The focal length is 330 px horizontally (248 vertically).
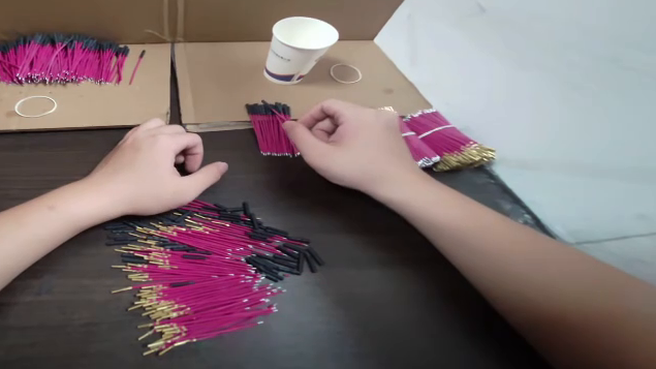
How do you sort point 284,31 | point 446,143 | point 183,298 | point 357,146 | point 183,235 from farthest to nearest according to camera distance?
point 446,143 > point 284,31 > point 357,146 > point 183,235 > point 183,298

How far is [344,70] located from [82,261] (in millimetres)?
453

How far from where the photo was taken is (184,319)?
254 mm

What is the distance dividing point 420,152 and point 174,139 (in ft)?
0.85

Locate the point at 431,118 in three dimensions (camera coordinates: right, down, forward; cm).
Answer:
(11.2, -10.3, 45.2)

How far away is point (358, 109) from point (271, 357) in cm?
27.3

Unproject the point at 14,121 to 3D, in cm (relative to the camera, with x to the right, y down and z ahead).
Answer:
(-33.2, -8.6, 26.1)

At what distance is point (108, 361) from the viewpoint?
0.718 feet

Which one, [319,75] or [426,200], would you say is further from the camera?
[319,75]

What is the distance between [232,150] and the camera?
0.36 metres

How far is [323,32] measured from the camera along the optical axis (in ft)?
1.26

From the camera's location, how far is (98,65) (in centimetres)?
33.1

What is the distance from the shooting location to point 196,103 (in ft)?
1.23

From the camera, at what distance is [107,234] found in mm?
259

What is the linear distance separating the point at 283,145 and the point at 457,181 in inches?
7.83

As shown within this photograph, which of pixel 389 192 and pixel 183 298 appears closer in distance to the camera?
pixel 183 298

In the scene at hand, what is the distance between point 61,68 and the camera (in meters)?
0.30

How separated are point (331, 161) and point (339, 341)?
0.19 metres

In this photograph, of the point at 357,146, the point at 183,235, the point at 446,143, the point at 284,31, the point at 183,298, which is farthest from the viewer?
the point at 446,143

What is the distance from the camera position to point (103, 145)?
30.7cm

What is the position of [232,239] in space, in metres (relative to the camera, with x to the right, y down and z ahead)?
(-0.083, 0.068, 0.305)

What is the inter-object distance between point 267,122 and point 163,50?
207 millimetres

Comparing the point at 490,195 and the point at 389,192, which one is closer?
the point at 389,192
